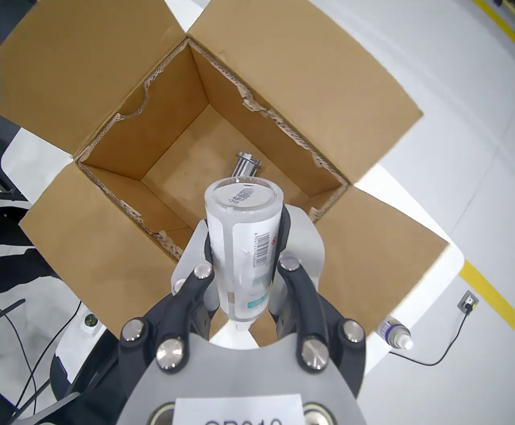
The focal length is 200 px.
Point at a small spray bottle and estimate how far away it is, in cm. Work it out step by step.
Location: (396, 334)
Edges: (388, 344), (405, 326)
Span in the image = √((405 - 388)² + (344 - 326)²) = 25 px
True span ≈ 4.3 cm
Distance = focal length × true span / span in the image = 200 × 4.3 / 25 = 34.4 cm
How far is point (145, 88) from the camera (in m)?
0.26
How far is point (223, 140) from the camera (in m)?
0.40
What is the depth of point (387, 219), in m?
0.22
